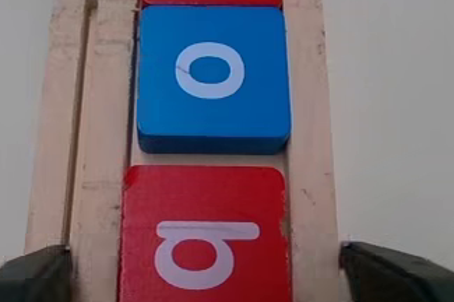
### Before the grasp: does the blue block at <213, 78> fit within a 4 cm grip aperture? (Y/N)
Y

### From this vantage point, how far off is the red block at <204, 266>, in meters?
The distance between the lens and the red block at <204, 266> is 0.096 m.

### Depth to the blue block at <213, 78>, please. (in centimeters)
From the lens, the blue block at <213, 78> is about 10.6 cm away.

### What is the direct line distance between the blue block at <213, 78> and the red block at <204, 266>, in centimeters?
Straight-line distance, the blue block at <213, 78> to the red block at <204, 266>: 3.7 cm.

